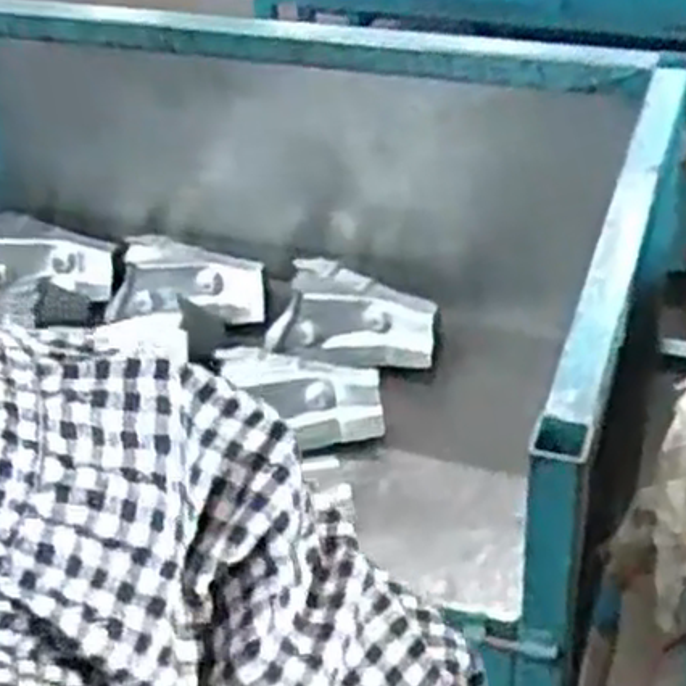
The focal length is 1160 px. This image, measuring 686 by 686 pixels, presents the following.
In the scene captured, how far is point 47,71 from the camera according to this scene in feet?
4.874

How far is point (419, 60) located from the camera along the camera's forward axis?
4.275 ft

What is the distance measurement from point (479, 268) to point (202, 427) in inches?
48.92

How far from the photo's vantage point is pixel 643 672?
6.067 feet

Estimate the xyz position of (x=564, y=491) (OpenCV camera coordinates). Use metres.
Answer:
(0.160, 0.107, 0.836)

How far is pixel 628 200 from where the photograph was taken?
3.369ft

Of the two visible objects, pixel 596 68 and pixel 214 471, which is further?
pixel 596 68

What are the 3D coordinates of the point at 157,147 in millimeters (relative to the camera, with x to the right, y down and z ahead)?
(-249, -263, 1550)

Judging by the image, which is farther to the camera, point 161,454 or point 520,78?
point 520,78

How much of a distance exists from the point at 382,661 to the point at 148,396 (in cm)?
11.2

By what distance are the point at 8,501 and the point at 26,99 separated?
1382 mm

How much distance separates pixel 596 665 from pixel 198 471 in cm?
167.3

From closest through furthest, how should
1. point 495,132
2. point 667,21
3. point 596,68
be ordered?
point 596,68 < point 495,132 < point 667,21

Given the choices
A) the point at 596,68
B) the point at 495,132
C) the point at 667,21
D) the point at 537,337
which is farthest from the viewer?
the point at 667,21

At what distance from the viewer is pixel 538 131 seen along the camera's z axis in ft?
4.478

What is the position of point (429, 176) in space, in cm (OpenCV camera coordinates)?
(11.1, -21.5, 149.1)

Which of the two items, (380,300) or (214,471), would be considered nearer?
(214,471)

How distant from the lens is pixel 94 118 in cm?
152.7

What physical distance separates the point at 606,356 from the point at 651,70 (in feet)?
1.545

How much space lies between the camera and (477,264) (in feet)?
5.096

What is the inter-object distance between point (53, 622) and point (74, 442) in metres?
0.044

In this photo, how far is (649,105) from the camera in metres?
1.223

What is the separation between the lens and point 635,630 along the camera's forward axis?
1.871 meters
